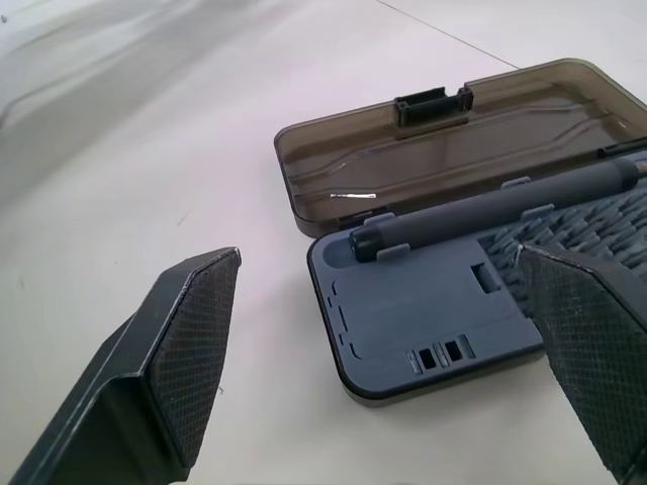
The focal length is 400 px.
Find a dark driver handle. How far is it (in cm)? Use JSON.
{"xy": [485, 208], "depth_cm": 18.8}
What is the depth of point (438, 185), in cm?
22.8
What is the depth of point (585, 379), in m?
0.075
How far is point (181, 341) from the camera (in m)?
0.067
